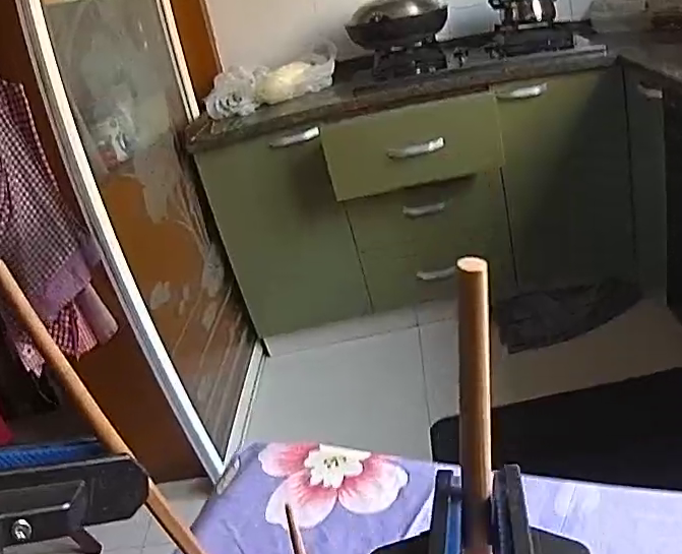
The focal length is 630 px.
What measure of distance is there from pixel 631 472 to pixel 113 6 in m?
1.766

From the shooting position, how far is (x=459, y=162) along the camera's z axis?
1.697 metres

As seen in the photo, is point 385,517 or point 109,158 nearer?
point 385,517

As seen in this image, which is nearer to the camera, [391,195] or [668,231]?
[668,231]

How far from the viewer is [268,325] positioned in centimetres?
212.9

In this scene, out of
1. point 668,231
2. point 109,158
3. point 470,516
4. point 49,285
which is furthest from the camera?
point 668,231

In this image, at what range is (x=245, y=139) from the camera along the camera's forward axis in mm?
1801

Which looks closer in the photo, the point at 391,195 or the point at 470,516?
the point at 470,516

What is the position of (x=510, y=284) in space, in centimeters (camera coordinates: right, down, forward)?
(55.1, 2.0, 199.1)

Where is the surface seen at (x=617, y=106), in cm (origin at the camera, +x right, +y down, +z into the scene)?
(78.5, -52.0, 166.2)

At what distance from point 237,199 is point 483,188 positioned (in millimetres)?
742

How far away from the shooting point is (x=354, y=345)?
6.897 ft

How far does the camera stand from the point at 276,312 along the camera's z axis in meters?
2.098

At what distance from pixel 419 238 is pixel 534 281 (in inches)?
16.33

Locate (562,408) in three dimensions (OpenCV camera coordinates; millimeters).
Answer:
(580, 344, 1550)

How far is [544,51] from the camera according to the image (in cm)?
171.6

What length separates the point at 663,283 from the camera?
169.7 centimetres

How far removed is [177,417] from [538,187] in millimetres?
1209

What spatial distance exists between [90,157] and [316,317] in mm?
997

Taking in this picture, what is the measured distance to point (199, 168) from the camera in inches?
73.31

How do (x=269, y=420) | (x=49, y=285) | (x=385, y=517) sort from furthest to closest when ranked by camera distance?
1. (x=269, y=420)
2. (x=49, y=285)
3. (x=385, y=517)

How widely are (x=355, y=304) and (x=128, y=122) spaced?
94.2 cm

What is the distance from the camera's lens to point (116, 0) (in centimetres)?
151.8
